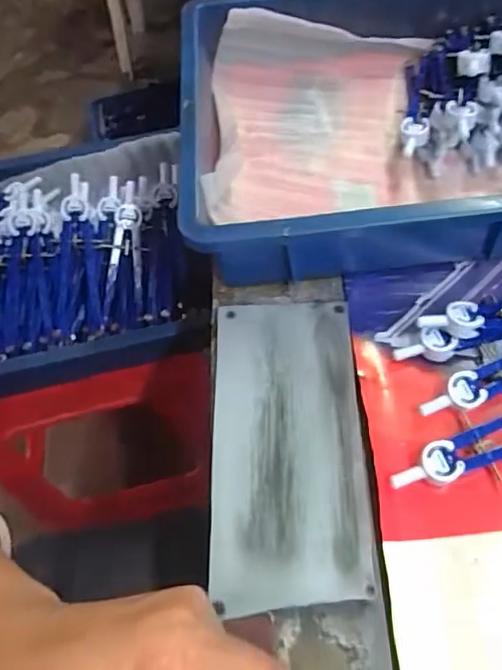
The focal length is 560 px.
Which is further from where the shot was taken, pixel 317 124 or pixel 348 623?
pixel 317 124

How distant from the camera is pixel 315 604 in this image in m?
0.306

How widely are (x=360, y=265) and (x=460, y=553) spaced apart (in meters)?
0.210

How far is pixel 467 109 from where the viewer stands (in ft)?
1.322

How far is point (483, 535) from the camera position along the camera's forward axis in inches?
12.28

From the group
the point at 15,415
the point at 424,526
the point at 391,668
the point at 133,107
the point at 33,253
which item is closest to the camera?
the point at 391,668

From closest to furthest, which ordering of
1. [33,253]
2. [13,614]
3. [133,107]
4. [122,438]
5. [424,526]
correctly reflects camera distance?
[13,614] → [424,526] → [33,253] → [122,438] → [133,107]

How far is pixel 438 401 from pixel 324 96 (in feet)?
1.081

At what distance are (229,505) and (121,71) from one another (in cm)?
172.3

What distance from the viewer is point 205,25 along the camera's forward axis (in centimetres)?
50.7

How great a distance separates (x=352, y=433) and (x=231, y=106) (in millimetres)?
323

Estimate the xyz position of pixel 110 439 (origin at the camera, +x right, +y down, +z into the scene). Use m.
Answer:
(-0.229, 0.175, 0.988)

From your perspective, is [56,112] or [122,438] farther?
[56,112]

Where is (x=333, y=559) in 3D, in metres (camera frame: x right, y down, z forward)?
(0.049, 0.125, 0.310)

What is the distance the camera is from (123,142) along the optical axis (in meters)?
0.679

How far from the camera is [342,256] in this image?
0.413 meters

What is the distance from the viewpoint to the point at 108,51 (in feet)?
5.909

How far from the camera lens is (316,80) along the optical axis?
1.758 feet

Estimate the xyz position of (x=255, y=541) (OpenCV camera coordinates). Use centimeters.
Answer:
(0.5, 11.7, 32.3)

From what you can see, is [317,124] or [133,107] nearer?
[317,124]

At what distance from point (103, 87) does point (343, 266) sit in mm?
1525

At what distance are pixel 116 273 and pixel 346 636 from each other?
39.0 centimetres

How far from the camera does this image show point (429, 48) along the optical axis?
51.2cm
